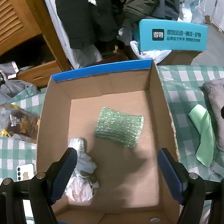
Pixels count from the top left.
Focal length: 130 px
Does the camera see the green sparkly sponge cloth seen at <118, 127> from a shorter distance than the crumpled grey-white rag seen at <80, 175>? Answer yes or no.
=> No.
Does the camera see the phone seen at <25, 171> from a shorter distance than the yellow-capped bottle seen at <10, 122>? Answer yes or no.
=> No.
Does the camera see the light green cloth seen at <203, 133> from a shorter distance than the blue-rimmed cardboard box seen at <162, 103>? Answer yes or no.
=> No.
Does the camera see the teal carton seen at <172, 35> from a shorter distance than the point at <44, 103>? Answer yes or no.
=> No.
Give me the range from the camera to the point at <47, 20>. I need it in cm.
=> It's roughly 48.2cm from the lens.
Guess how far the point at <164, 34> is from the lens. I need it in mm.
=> Around 414mm.
